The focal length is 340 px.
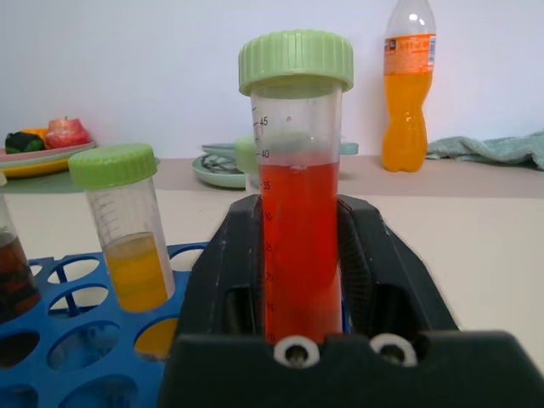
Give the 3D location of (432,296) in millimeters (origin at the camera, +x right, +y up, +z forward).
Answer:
(32, -18, 65)

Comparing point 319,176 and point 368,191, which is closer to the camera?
point 319,176

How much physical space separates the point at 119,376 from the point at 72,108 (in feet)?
2.331

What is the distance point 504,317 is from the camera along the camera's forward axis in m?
0.194

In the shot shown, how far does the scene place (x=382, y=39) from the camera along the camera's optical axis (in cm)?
50.8

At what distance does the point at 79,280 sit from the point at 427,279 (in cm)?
17.4

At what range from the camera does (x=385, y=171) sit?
493mm

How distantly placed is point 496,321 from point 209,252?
7.65 inches

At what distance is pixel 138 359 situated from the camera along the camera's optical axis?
0.407ft

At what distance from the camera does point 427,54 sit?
1.401ft

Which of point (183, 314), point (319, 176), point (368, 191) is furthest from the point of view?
point (368, 191)

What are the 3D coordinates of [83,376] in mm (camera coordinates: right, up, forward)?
(-64, -60, 116)

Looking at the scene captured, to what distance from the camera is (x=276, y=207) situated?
96mm

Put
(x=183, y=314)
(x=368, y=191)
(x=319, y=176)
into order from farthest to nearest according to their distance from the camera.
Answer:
(x=368, y=191)
(x=319, y=176)
(x=183, y=314)

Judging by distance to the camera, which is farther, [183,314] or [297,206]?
[297,206]

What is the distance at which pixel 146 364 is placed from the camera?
0.122m

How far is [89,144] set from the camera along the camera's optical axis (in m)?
0.648

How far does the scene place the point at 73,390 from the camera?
0.111 m

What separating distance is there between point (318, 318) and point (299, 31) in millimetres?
80

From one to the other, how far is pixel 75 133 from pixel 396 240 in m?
0.705

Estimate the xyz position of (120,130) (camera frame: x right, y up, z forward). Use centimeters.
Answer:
(-29.6, 14.7, 67.5)

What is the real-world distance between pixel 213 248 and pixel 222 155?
15.98 inches

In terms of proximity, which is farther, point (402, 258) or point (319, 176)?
point (319, 176)
